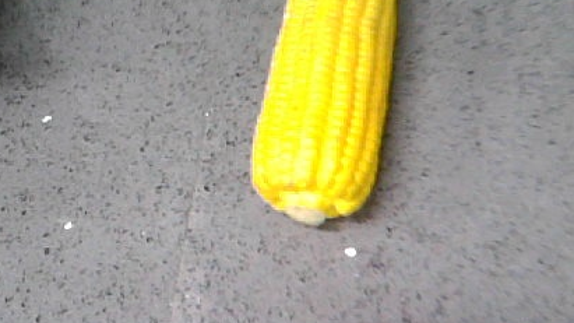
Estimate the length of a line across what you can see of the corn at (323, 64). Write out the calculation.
Real size ≈ 5.1 cm
Endpoints: (272, 55), (392, 77)
Size in the image = √((392 - 272)² + (77 - 55)²) = 122 px
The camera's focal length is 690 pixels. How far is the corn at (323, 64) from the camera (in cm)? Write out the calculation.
Depth = focal length · real size / size in the image = 690 · 5.1 / 122 = 28.8 cm
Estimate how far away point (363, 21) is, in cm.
28.4
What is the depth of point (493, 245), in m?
0.286
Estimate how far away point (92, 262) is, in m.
0.304
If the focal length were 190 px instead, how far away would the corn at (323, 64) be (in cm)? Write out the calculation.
Depth = focal length · real size / size in the image = 190 · 5.1 / 122 = 7.9 cm
